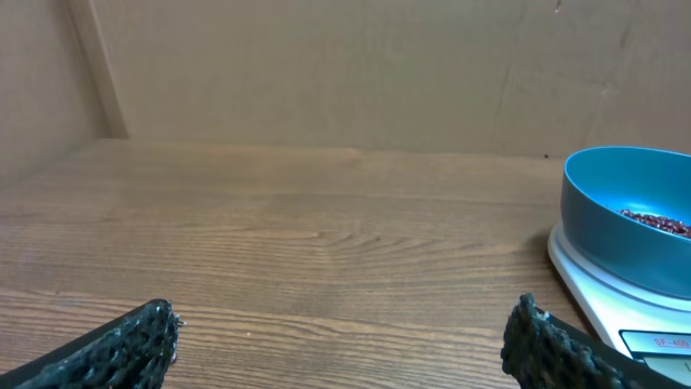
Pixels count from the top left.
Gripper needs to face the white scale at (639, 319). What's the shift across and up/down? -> right by 22.8 cm; down by 13.3 cm
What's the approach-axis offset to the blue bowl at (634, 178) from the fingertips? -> 25.9 cm
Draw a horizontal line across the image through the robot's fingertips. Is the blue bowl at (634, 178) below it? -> no
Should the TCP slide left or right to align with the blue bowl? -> right
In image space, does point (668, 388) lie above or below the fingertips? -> below
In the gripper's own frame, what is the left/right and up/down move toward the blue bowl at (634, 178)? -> right by 29.7 cm; down by 7.0 cm
